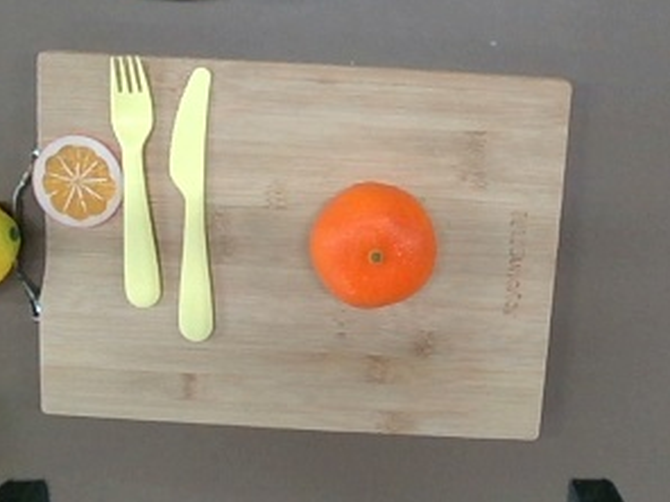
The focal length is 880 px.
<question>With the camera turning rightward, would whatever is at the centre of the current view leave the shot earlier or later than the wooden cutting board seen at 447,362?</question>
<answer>Earlier</answer>
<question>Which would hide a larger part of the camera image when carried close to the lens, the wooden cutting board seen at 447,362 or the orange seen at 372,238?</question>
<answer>The wooden cutting board</answer>
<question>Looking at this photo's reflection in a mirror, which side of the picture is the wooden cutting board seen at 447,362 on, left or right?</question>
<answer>Left</answer>
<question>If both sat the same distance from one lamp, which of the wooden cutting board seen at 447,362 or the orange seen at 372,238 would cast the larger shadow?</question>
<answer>The wooden cutting board</answer>
